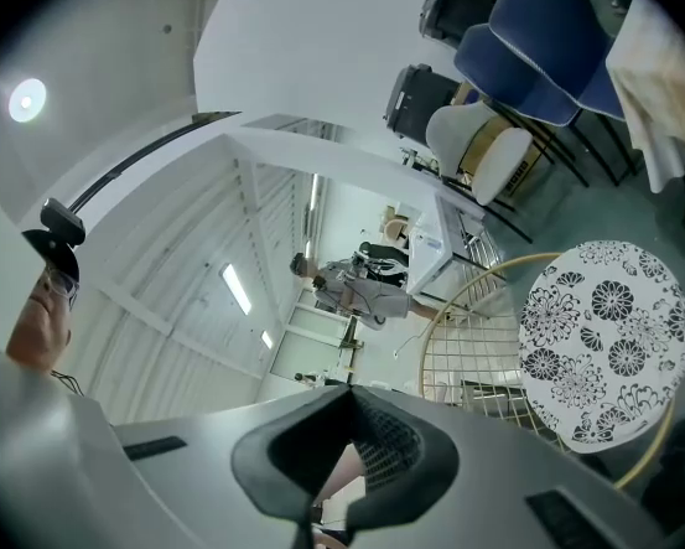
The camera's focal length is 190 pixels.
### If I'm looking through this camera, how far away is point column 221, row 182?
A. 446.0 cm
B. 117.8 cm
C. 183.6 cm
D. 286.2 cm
C

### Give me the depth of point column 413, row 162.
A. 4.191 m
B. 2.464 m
B

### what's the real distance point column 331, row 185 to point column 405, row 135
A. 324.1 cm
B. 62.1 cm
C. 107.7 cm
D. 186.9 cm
A

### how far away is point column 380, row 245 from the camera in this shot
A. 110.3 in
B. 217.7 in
A

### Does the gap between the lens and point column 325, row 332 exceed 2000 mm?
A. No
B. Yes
B

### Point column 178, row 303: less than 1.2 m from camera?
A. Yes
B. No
B

